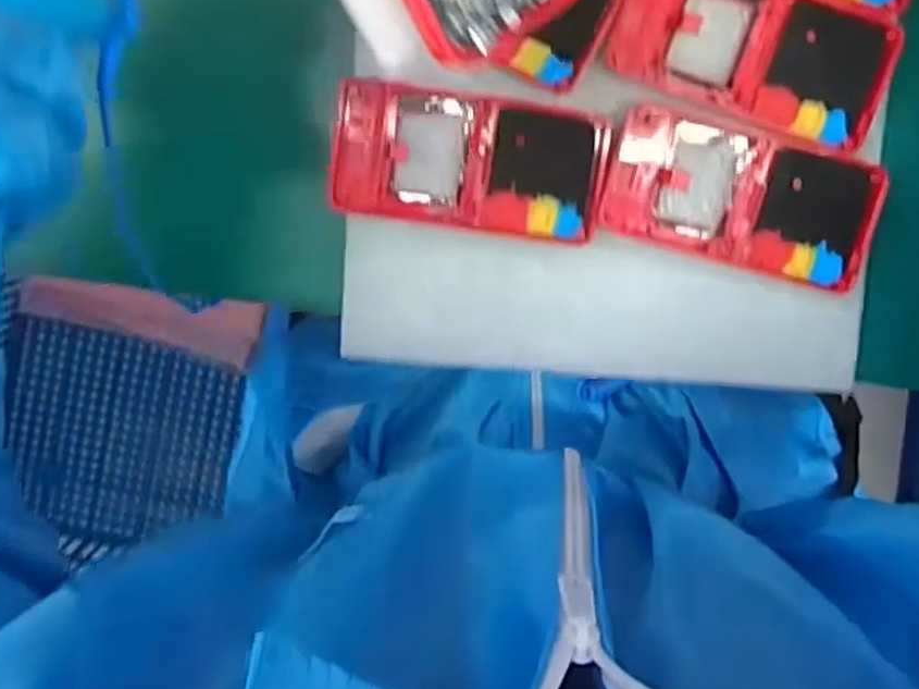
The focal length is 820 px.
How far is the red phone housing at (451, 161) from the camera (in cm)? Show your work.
Endpoints: (331, 143), (600, 182)
Real span ≈ 12.4 cm
Span in pixels = √((600 − 331)² + (182 − 143)²) = 272 px
Depth = focal length × real span ÷ span in pixels = 820 × 12.4 ÷ 272 = 37.4 cm
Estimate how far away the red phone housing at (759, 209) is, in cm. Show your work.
Endpoints: (607, 160), (873, 233)
Real span ≈ 12.7 cm
Span in pixels = √((873 − 607)² + (233 − 160)²) = 276 px
Depth = focal length × real span ÷ span in pixels = 820 × 12.7 ÷ 276 = 37.7 cm
